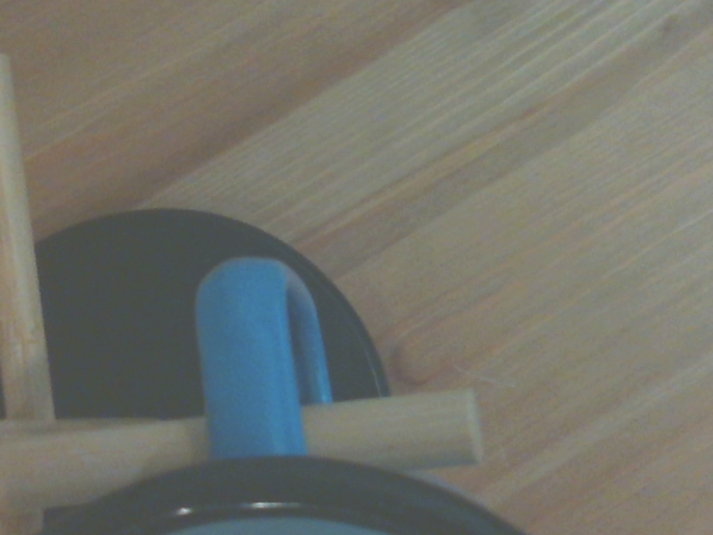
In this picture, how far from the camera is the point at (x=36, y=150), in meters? 0.367
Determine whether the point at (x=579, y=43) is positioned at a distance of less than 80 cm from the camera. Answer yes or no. yes
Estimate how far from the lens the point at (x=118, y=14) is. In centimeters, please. 37.3
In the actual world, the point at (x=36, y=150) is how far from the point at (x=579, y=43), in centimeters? 19.4
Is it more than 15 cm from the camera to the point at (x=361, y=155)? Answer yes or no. yes
